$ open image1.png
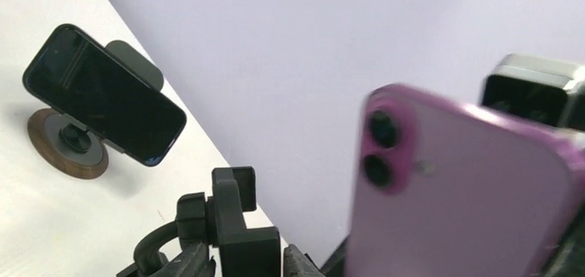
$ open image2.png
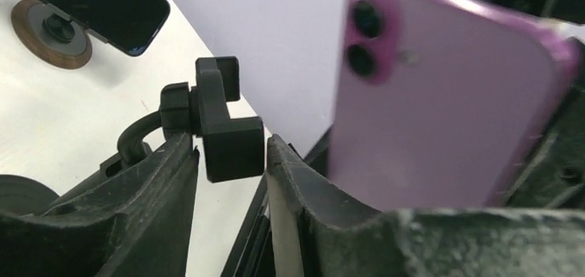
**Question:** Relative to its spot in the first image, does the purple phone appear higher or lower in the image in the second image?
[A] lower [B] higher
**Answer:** [B]

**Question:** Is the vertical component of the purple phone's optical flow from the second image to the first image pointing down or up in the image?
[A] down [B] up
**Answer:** [A]

